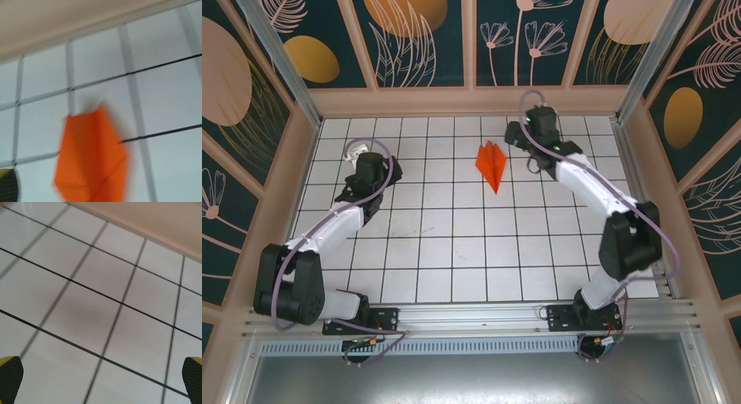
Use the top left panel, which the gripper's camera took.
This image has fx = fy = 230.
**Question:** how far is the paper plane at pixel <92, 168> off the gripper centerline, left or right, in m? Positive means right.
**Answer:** -0.025

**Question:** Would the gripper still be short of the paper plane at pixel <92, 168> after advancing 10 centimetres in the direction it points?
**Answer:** Yes.

